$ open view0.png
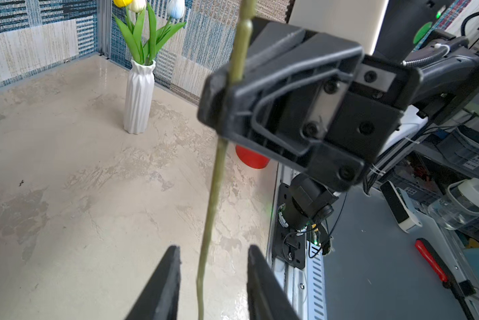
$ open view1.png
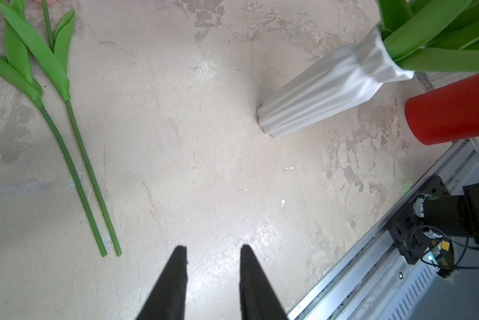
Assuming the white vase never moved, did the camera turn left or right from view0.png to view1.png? Left.
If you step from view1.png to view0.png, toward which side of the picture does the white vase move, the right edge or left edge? Left edge.
